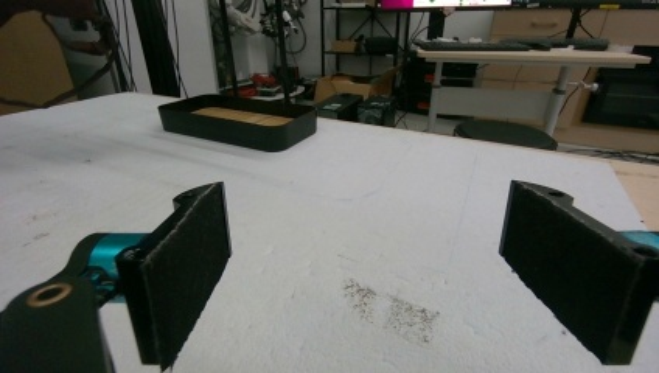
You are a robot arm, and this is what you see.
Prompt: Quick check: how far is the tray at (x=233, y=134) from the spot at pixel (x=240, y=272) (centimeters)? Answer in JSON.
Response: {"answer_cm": 22.4}

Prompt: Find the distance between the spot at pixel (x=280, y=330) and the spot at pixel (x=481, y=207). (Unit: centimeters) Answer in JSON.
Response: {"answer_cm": 18.3}

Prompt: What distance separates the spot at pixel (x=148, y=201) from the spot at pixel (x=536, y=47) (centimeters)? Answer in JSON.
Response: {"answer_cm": 160.5}

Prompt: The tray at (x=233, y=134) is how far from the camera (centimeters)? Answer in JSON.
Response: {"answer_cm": 38.7}

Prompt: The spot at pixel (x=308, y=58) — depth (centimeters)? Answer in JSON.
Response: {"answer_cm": 330.1}

